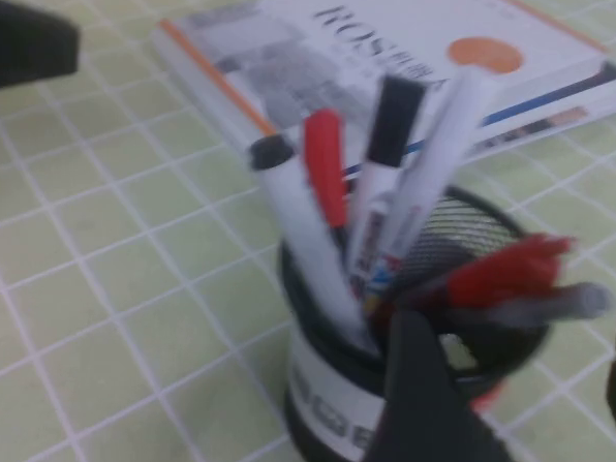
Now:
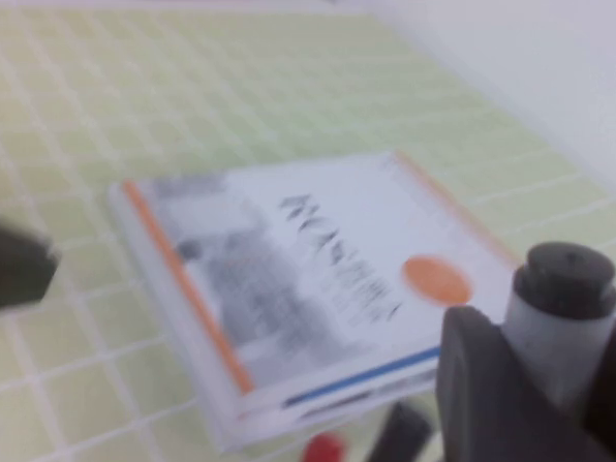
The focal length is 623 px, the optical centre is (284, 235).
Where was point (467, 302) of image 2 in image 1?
[516, 70]
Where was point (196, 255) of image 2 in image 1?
[236, 68]
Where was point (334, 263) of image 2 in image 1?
[374, 56]
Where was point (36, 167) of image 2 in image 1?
[87, 31]
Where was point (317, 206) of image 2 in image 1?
[352, 14]
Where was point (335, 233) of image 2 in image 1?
[372, 33]
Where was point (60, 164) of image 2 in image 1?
[107, 26]
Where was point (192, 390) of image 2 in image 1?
[253, 180]
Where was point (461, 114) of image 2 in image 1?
out of view
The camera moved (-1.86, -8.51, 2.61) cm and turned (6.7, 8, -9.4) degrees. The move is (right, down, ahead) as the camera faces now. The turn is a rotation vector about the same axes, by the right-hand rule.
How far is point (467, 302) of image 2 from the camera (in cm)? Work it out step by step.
Same point in image 1: (516, 70)
Lens distortion: small
Corrected for the turn = (516, 70) rotated by (-6.7, -8, 9.4) degrees = (434, 181)
Disparity in y = 181 - 302 = -121 px
Pixels from centre = 181 - 235 = -54 px
Depth = (focal length * move down - pixels from centre * move ahead) / disparity = (623 * (-8.51) - (-54) * 2.61) / (-121) = (-5301.73 - (-140.94)) / (-121) = -5160.79 / (-121) = 42.7 cm
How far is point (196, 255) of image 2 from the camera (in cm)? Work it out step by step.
Same point in image 1: (236, 68)
Lens distortion: small
Corrected for the turn = (236, 68) rotated by (-6.7, -8, 9.4) degrees = (172, 129)
Disparity in y = 129 - 255 = -126 px
Pixels from centre = 129 - 235 = -106 px
Depth = (focal length * move down - pixels from centre * move ahead) / disparity = (623 * (-8.51) - (-106) * 2.61) / (-126) = (-5301.73 - (-276.66)) / (-126) = -5025.07 / (-126) = 39.9 cm
